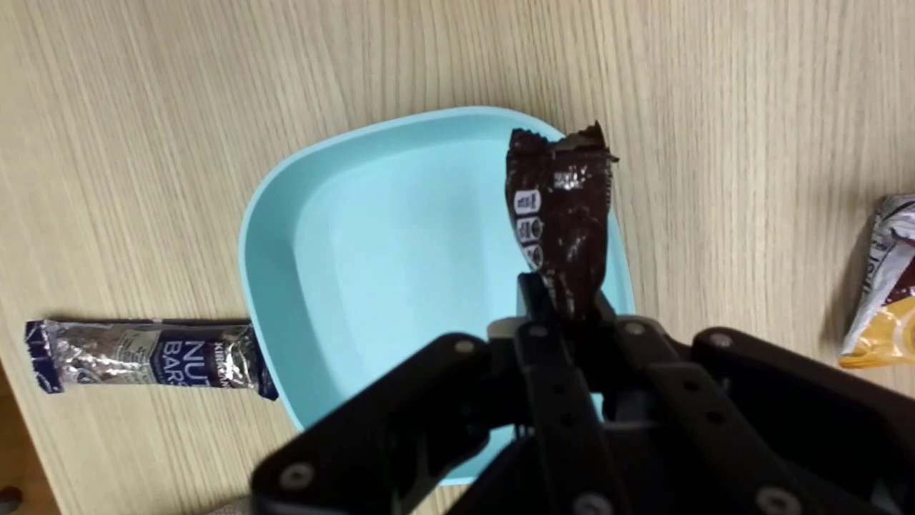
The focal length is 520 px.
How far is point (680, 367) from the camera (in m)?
0.107
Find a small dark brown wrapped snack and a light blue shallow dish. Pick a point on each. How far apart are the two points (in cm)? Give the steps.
Small dark brown wrapped snack: pixel (561, 208), depth ≈ 13.6 cm
Light blue shallow dish: pixel (386, 251), depth ≈ 28.7 cm
Gap across the image ≈ 6.7 cm
Depth gap = 28.7 − 13.6 = 15.1 cm
Distance = √(gap across the image² + depth gap²) = √(6.7² + 15.1²) = 16.5 cm
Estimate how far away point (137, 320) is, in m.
0.324
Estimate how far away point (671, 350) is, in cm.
12.3
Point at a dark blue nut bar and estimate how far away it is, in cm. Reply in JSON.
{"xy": [151, 354], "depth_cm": 30.2}
